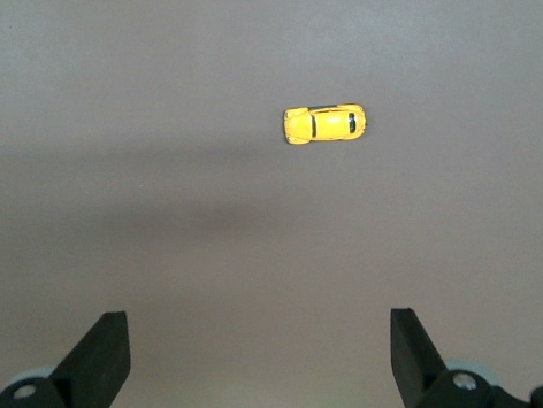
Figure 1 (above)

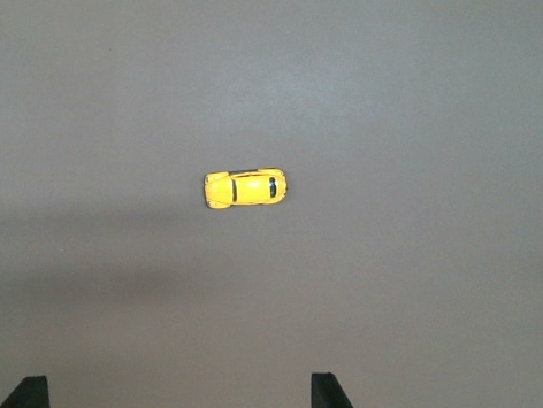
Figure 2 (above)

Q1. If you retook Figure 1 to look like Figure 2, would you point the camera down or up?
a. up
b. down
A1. a

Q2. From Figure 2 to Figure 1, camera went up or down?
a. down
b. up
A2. a

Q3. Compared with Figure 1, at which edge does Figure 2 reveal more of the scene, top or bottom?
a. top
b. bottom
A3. a

